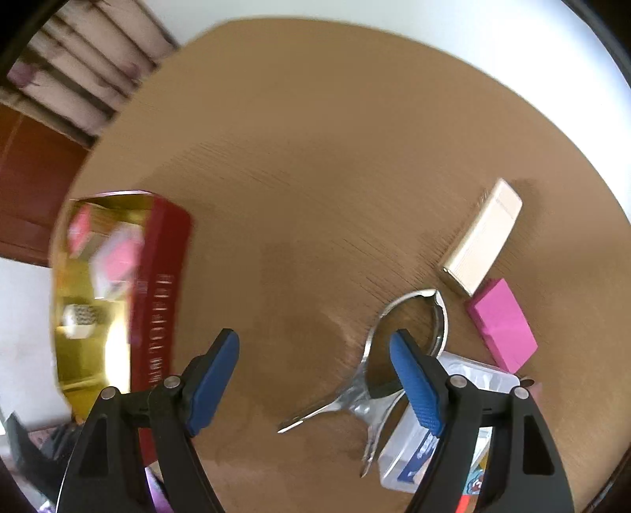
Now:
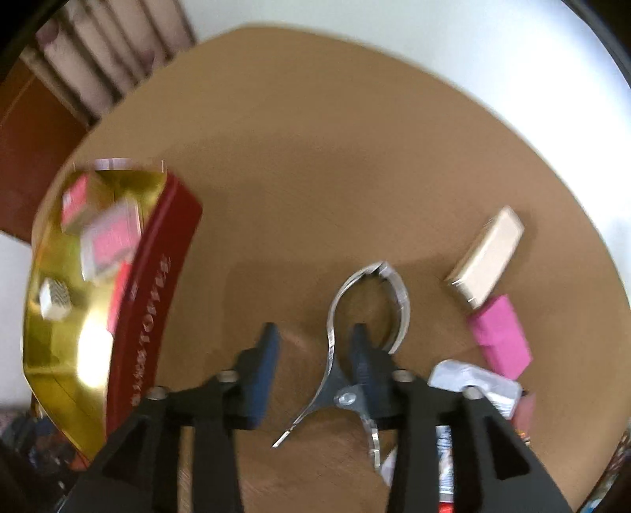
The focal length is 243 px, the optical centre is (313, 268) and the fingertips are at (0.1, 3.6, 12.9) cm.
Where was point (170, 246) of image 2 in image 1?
[167, 262]
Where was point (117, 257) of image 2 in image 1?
[125, 276]
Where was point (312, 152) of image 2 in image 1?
[297, 148]
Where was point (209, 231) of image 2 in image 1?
[206, 239]
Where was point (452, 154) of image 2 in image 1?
[441, 127]
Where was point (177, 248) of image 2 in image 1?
[174, 263]
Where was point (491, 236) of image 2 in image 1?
[484, 214]
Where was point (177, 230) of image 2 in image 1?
[172, 245]
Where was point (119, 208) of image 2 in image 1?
[122, 231]
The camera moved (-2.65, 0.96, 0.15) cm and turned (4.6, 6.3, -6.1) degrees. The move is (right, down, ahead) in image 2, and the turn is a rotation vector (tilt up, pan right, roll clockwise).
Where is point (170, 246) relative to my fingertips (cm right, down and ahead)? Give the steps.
Match in image 1: (167, 262)
Lens distortion: too large to triangulate
Depth by eye ≈ 13.5 cm
Right of the camera ≈ -9.1 cm
Down from the camera ≈ -1.4 cm
Offset = (right, down, depth) - fingertips = (-9.1, -1.4, 13.5) - (0.1, 3.6, 12.9) = (-9.2, -5.0, 0.6) cm
Would the fingertips close on that exact spot? no
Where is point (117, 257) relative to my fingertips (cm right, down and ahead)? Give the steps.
Match in image 1: (125, 276)
Lens distortion: too large to triangulate
Depth by eye ≈ 14.8 cm
Right of the camera ≈ -15.7 cm
Down from the camera ≈ -0.9 cm
Offset = (right, down, depth) - fingertips = (-15.7, -0.9, 14.8) - (0.1, 3.6, 12.9) = (-15.8, -4.5, 1.9) cm
Would the fingertips close on that exact spot? no
